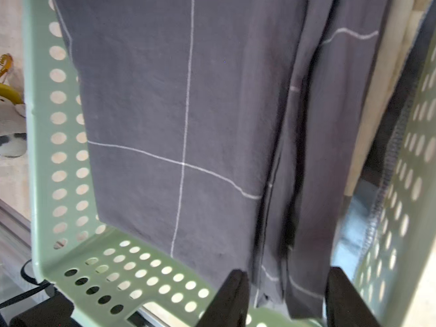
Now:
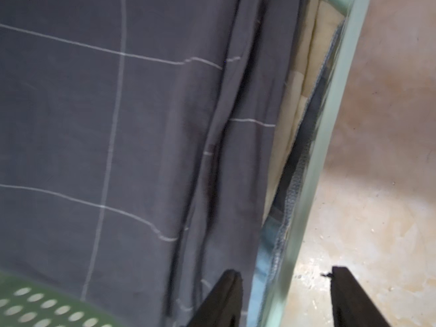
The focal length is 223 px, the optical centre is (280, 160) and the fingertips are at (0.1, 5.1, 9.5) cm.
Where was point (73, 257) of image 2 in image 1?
[161, 214]
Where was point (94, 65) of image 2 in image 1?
[167, 8]
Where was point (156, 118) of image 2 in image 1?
[231, 60]
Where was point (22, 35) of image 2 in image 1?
out of view
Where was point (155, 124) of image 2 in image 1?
[230, 67]
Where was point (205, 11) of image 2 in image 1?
out of view
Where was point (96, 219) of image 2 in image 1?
[178, 176]
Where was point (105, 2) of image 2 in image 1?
out of view
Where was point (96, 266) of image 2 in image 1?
[181, 224]
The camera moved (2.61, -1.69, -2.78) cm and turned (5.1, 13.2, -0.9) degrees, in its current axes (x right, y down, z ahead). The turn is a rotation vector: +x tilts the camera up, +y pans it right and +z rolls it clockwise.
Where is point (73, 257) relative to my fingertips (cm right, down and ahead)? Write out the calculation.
Match in image 1: (161, 214)
Lens distortion: small, but non-square pixels can throw off triangulation
Estimated depth ≈ 15.0 cm
Right of the camera ≈ -14.0 cm
Down from the camera ≈ 6.1 cm
From the fingertips = (right, down, depth) − fingertips = (-14.0, 6.1, 15.0) − (0.1, 5.1, 9.5) = (-14.1, 1.0, 5.5) cm
Is that point where the fingertips would close? no
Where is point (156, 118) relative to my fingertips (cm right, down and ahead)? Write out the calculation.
Match in image 1: (231, 60)
Lens distortion: small
Without the rotation = (231, 60) rotated by (-5.1, -13.2, 0.9) degrees = (178, 75)
Disparity in y = 75 − 118 = -43 px
Pixels from centre = 75 − 160 = -85 px
Depth = (focal length × move down − pixels from centre × move ahead) ÷ disparity = (223 × (-1.69) − (-85) × (-2.78)) ÷ (-43) = (-376.87 − 236.3) ÷ (-43) = -613.17 ÷ (-43) = 14.3 cm
Right of the camera ≈ -8.0 cm
Down from the camera ≈ -2.5 cm
From the fingertips = (right, down, depth) − fingertips = (-8.0, -2.5, 14.3) − (0.1, 5.1, 9.5) = (-8.1, -7.6, 4.8) cm
Is that point where the fingertips would close? no
